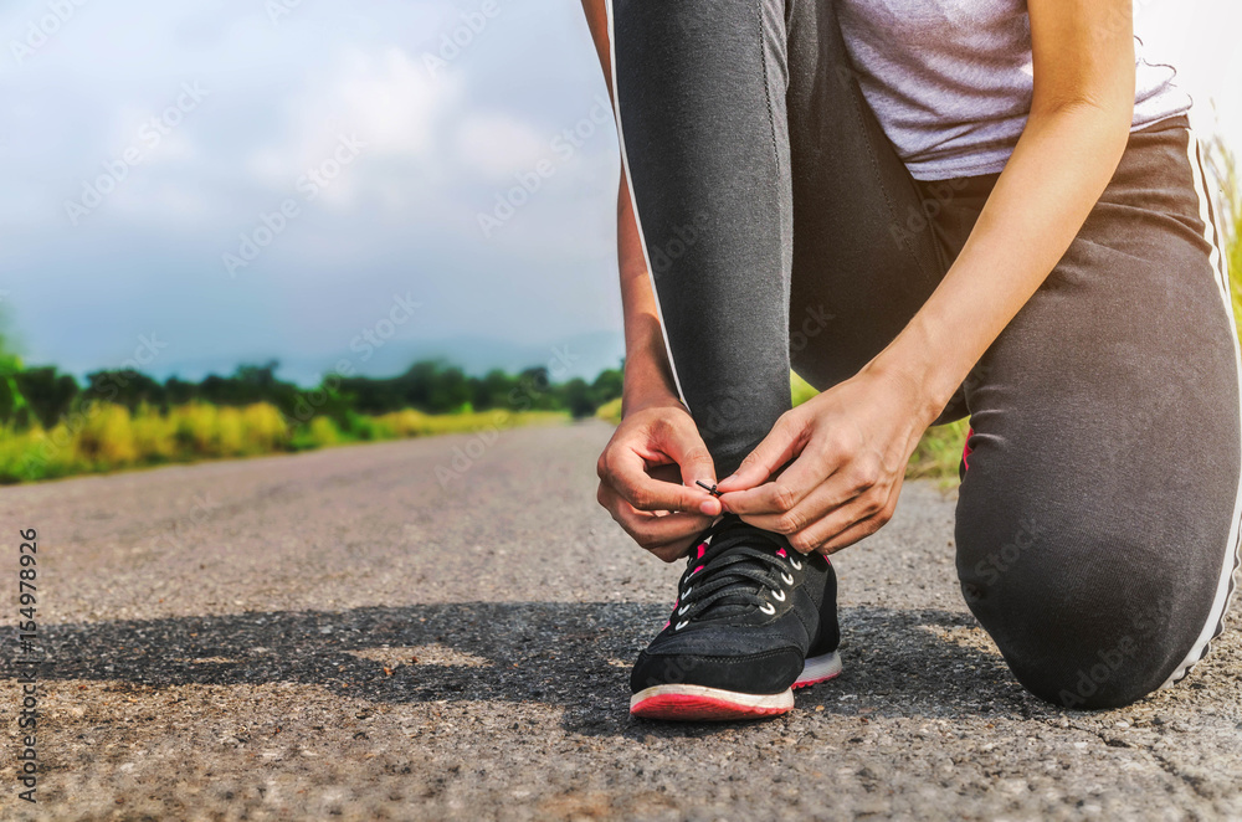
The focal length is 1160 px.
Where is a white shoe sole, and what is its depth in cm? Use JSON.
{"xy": [727, 698], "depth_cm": 66.1}
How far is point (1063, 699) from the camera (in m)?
0.707
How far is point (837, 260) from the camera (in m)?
0.906
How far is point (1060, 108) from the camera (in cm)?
74.1
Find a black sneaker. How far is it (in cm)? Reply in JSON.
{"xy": [742, 631], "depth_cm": 67.6}
